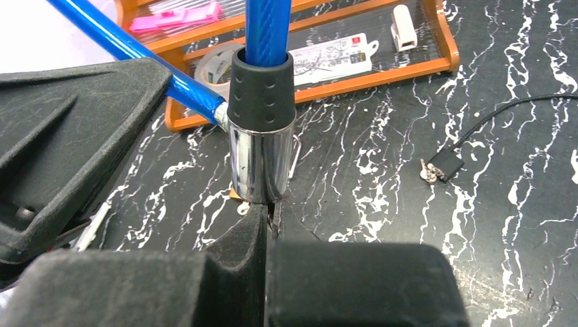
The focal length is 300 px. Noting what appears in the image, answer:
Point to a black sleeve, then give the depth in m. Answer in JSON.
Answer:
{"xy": [263, 86], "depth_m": 0.091}

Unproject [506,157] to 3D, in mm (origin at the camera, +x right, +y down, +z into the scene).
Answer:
(284, -12, 383)

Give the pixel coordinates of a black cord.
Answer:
[435,167]

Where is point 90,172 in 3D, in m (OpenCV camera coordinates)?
(-0.073, 0.002, 0.108)

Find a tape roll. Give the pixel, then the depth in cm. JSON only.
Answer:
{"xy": [214, 65], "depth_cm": 53.6}

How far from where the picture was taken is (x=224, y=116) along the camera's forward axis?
0.407ft

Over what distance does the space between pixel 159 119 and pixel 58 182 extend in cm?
53.2

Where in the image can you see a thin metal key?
[273,219]

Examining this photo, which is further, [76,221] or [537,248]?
[537,248]

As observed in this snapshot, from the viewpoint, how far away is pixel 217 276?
0.138 ft

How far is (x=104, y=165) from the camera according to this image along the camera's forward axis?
0.114 meters

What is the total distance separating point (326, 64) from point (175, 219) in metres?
0.363

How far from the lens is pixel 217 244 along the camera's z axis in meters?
0.085

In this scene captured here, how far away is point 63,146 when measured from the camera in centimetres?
11.0

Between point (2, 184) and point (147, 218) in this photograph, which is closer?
point (2, 184)

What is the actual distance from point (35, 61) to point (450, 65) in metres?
0.727

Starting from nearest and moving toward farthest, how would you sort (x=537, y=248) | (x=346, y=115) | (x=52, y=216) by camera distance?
(x=52, y=216), (x=537, y=248), (x=346, y=115)

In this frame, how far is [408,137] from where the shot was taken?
0.432 metres

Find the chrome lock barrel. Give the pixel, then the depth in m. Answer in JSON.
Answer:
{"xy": [258, 163], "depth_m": 0.110}

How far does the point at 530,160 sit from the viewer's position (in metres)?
0.373

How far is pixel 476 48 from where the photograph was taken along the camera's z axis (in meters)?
0.460

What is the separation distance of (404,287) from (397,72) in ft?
1.564
